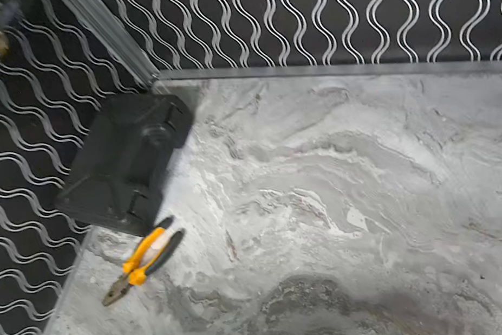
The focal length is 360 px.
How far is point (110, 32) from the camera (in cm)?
71.1
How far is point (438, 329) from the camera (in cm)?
40.5
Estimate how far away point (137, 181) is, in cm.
60.2
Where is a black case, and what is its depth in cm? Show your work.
Position in the image: (109, 193)
Opposite edges: (100, 225), (150, 94)
Apparent size = √((150 - 100)² + (225 - 94)²) = 140 px
Real size ≈ 23.4 cm
Distance from the camera = focal length · real size / apparent size = 360 · 23.4 / 140 = 60.2 cm
